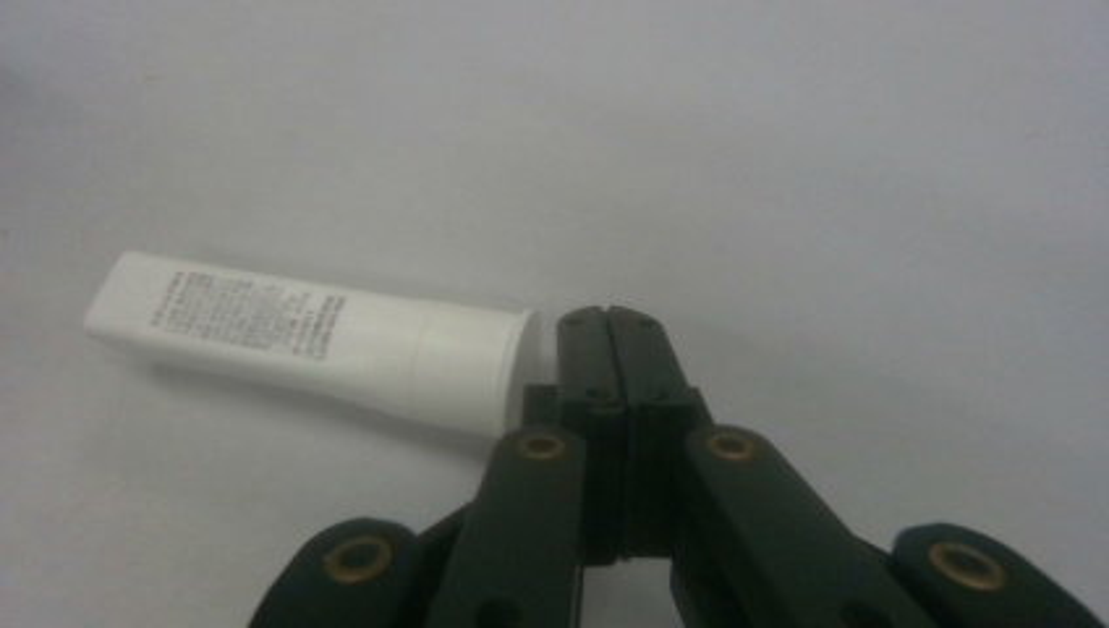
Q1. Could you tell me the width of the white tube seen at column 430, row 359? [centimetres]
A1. approximately 1.9cm

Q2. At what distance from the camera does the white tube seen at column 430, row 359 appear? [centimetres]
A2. approximately 10.1cm

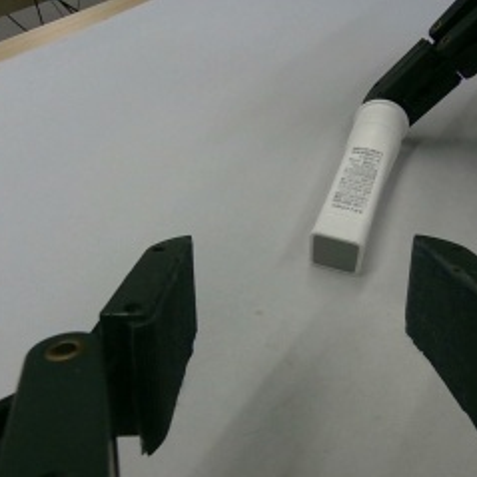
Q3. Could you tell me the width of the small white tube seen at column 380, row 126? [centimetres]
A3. approximately 1.9cm

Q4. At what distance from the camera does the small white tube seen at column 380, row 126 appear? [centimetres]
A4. approximately 19.8cm

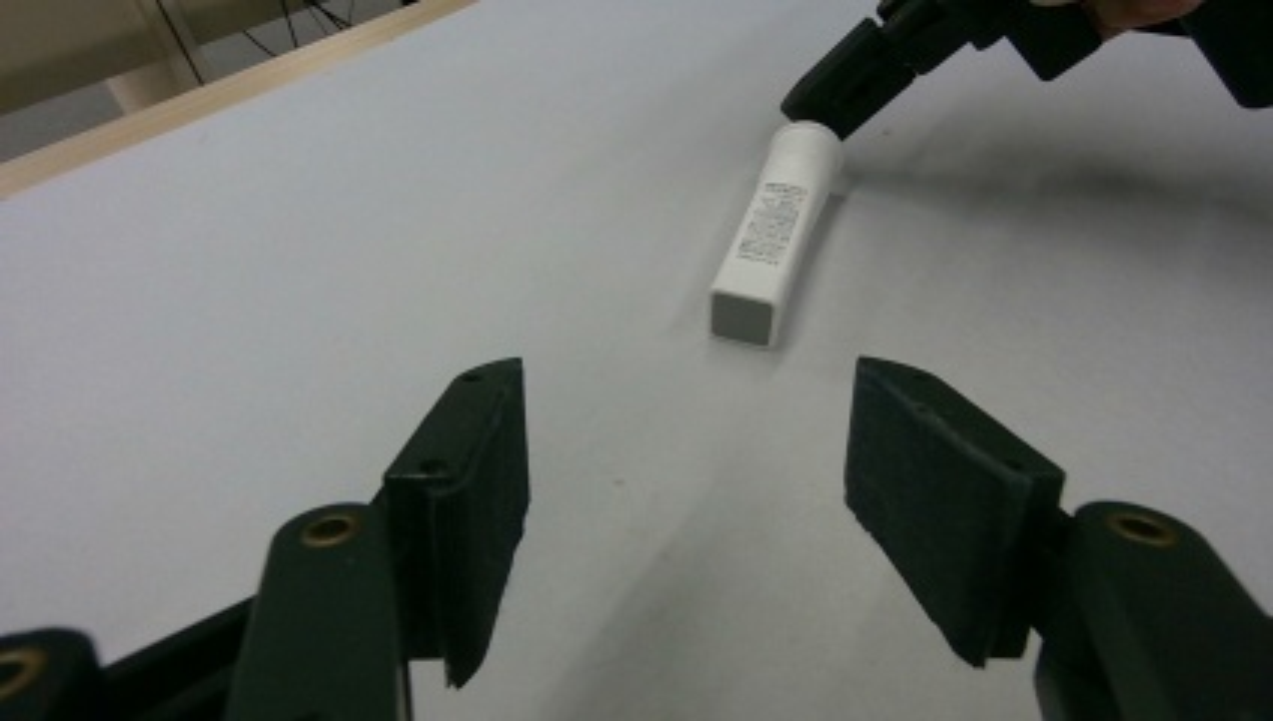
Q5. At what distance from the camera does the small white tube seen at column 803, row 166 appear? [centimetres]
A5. approximately 21.4cm

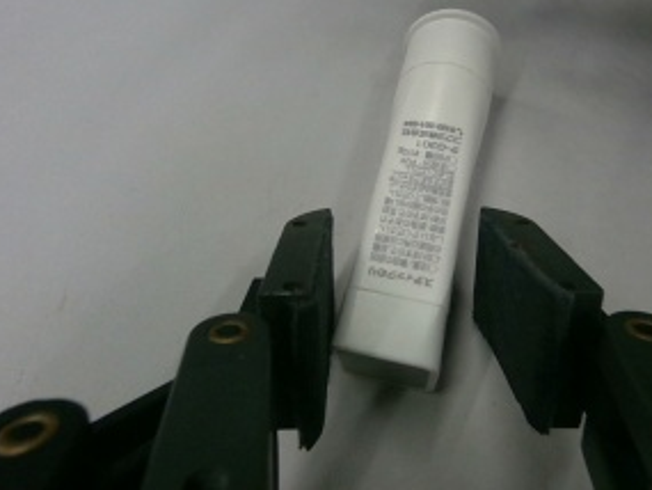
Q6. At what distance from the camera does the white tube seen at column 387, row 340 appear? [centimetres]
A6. approximately 9.3cm

